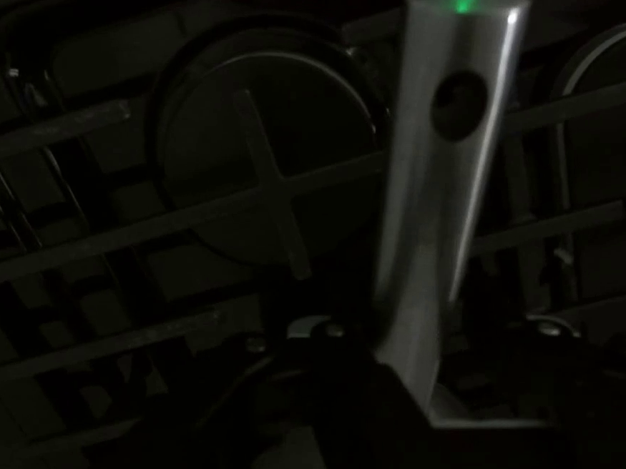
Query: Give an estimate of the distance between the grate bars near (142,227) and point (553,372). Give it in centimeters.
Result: about 17.5 cm
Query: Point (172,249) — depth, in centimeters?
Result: about 29.0 cm
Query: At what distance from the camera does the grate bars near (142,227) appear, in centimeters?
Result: about 22.6 cm
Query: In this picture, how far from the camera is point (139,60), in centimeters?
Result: about 25.3 cm
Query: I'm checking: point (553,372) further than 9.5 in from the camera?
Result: no
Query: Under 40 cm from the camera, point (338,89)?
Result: yes
